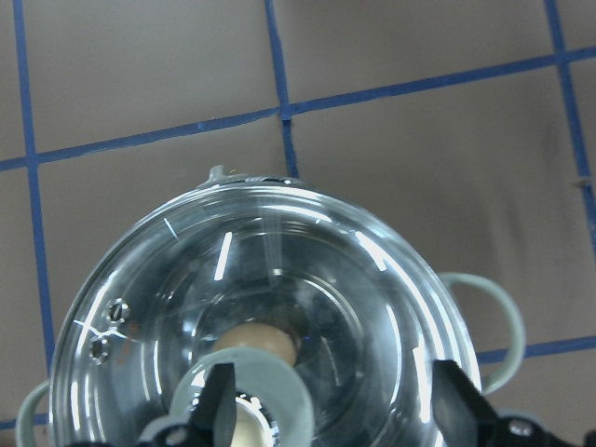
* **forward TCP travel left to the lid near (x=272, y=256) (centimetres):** 15.0
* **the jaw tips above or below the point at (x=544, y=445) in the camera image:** above
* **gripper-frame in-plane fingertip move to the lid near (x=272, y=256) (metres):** 0.032 to the left, 0.021 up
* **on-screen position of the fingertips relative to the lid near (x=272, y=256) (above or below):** below
